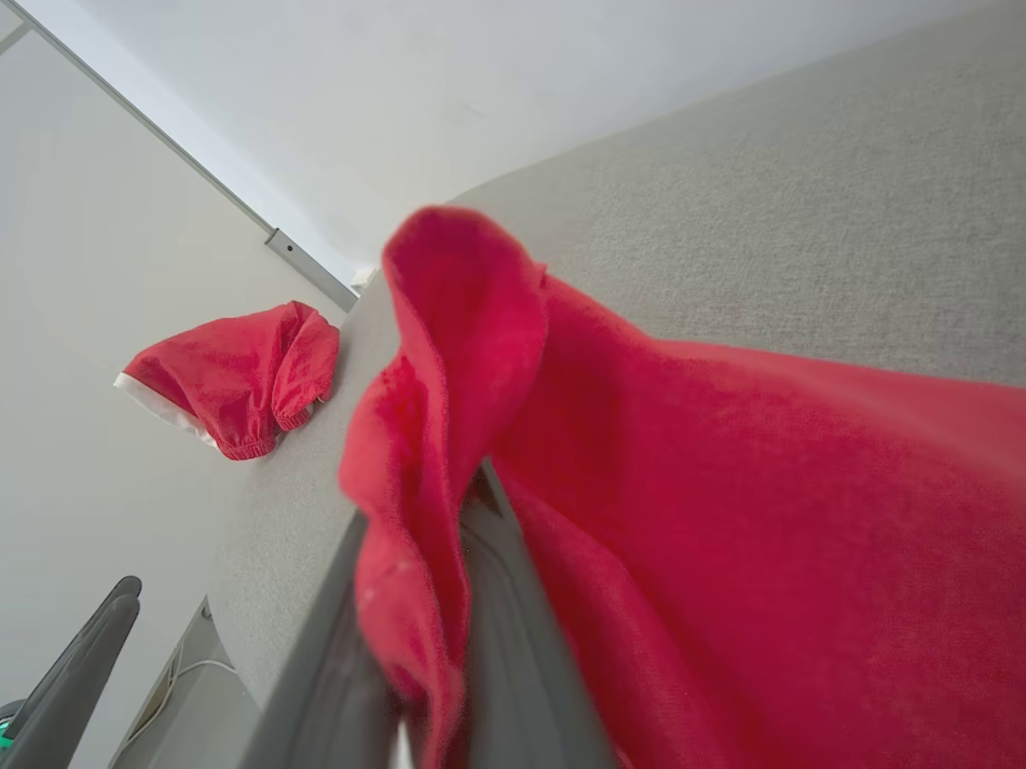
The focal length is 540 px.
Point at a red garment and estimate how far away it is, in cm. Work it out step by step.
Position in the image: (240, 371)
Edge pixels: (186, 427), (298, 303)
Apparent size = √((298 - 186)² + (427 - 303)²) = 167 px
Real size ≈ 14.8 cm
Distance from the camera = focal length · real size / apparent size = 540 · 14.8 / 167 = 47.9 cm
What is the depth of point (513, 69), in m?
0.539
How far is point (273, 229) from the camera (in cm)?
103.8
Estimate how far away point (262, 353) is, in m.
0.487
